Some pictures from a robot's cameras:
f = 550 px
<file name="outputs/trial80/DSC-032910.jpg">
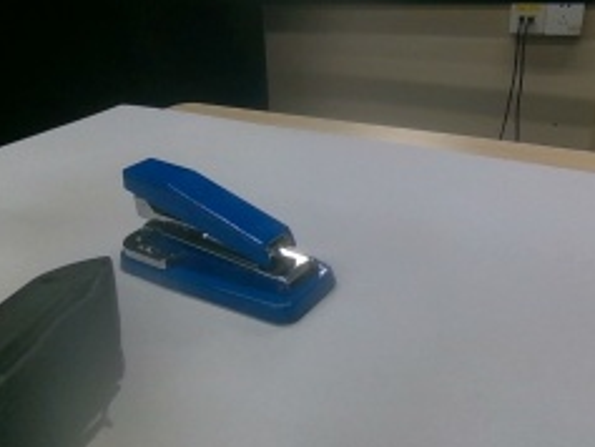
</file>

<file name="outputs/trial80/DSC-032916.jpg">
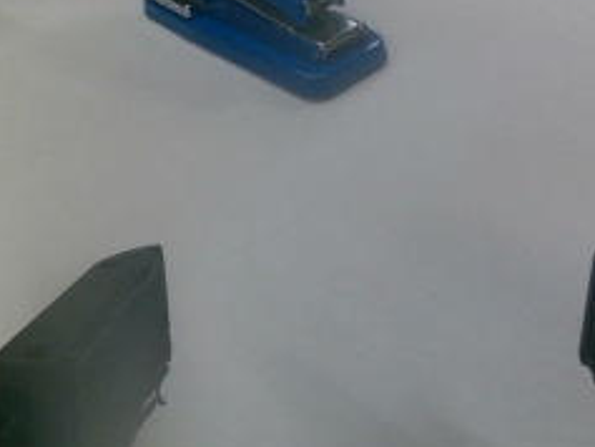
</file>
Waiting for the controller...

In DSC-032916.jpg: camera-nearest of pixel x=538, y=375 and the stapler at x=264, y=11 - Pixel x=538, y=375.
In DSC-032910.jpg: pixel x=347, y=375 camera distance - 23.7 cm.
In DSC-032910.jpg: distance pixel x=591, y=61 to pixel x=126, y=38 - 109.5 cm.
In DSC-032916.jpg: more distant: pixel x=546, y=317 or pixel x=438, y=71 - Pixel x=438, y=71.
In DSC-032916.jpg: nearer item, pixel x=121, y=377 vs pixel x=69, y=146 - Pixel x=121, y=377.
